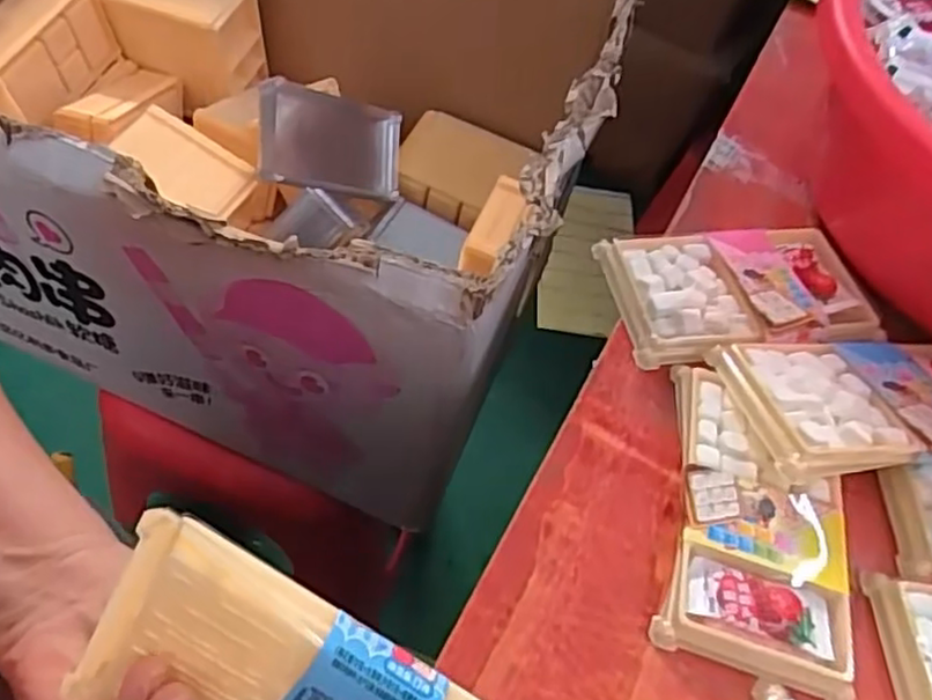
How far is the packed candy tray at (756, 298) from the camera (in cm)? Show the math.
Endpoints: (593, 248), (885, 337)
Real span ≈ 16.6 cm
Apparent span = √((885 − 593)² + (337 − 248)²) = 305 px
Focal length ≈ 770 px
Depth = focal length × real span ÷ apparent span = 770 × 16.6 ÷ 305 = 41.9 cm
